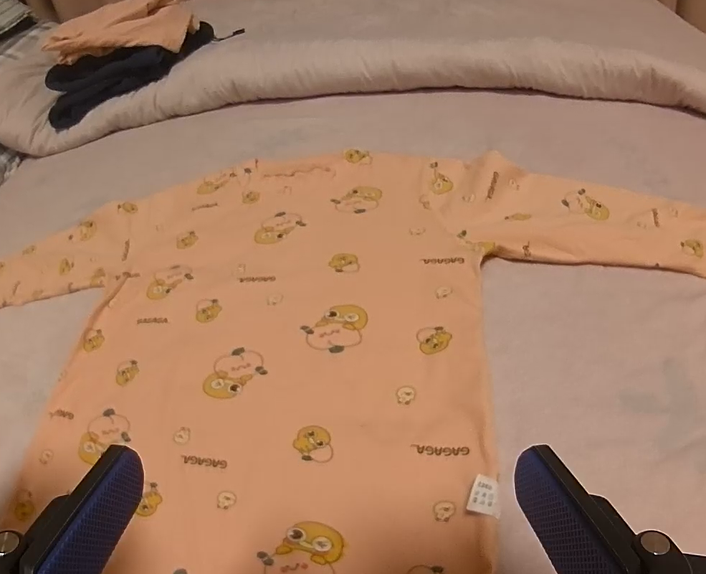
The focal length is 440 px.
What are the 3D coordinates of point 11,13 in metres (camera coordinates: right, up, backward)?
(-1.020, 0.877, -0.856)

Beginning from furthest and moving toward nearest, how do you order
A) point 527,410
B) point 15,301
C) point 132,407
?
point 15,301
point 132,407
point 527,410

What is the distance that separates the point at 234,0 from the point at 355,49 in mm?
687

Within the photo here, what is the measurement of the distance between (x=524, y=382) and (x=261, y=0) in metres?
1.100

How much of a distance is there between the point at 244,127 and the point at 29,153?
506 mm

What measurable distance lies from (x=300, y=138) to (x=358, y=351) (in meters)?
0.331

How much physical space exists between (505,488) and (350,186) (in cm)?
31.8

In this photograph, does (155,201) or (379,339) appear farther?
(155,201)

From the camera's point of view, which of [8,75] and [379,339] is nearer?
[379,339]

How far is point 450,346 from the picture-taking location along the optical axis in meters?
0.289

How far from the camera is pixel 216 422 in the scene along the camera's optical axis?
10.72 inches

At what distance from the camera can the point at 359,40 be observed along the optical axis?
0.577 metres

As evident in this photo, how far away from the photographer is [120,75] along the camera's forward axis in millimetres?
623

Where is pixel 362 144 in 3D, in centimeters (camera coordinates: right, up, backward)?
(1.2, 16.6, -49.6)

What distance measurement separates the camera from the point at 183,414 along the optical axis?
0.279 meters

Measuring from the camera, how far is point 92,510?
7.4cm

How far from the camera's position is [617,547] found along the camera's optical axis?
0.201 feet

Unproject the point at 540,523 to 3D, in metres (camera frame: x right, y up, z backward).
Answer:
(0.047, -0.057, -0.091)

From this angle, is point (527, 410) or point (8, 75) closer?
point (527, 410)

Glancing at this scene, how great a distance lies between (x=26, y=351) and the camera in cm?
34.9

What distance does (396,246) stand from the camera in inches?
14.49

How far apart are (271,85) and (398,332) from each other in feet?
1.534

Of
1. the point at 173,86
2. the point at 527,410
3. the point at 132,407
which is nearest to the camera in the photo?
the point at 527,410
